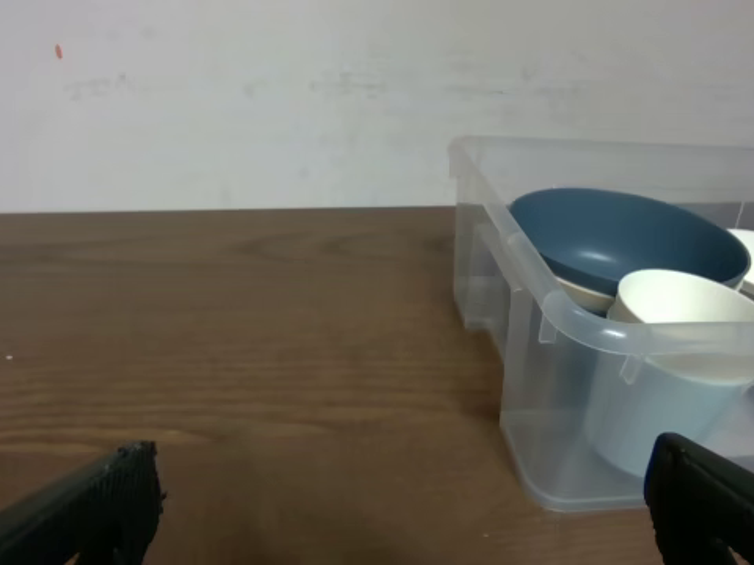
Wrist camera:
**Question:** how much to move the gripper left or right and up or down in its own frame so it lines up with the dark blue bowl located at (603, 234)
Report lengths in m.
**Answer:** Aligning the claw with the dark blue bowl located at (603, 234) in gripper coordinates takes 0.182 meters to the right and 0.084 meters down.

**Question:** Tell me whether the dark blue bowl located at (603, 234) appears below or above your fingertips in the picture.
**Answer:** In the picture, the dark blue bowl located at (603, 234) is above the fingertips.

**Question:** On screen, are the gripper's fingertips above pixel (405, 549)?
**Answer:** Yes.

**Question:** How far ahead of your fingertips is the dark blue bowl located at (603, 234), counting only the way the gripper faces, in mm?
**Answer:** The dark blue bowl located at (603, 234) is 343 millimeters ahead.

